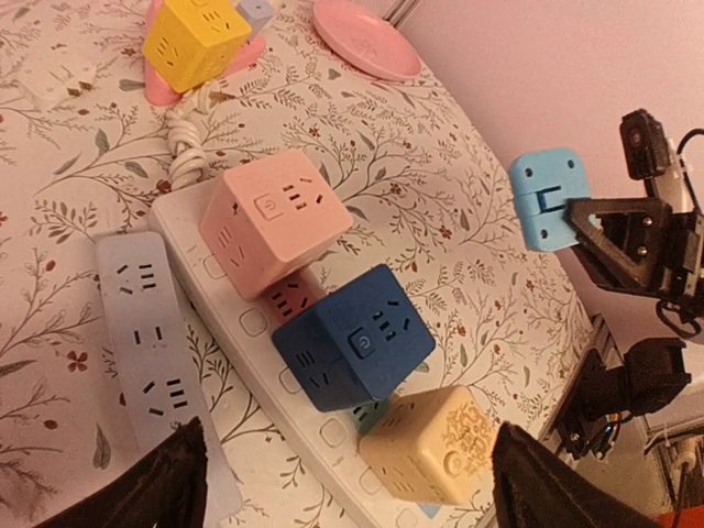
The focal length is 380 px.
Depth-wise, along the approach, the white socket strip at (160, 384) lies in front of the fingers by 3 inches.
Measured from the fingertips, the blue cube at (350, 349) is 3 inches away.
The distance from the fingertips to the pink cube at (275, 215) is 5 inches.
To bring the tool in line with the white socket strip at (160, 384), nudge it left.
